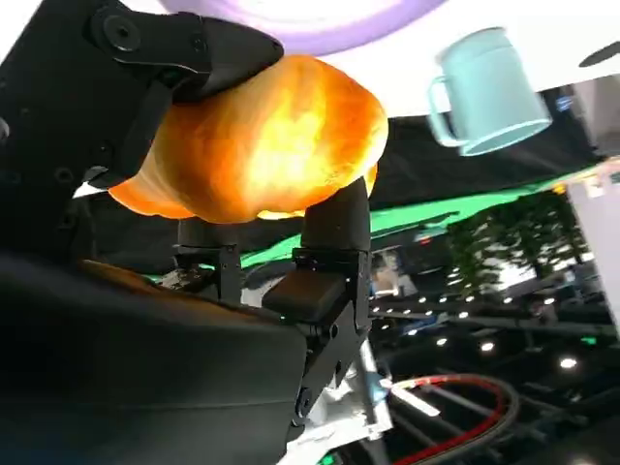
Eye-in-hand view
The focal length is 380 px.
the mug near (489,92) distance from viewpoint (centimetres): 33.1
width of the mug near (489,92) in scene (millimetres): 93
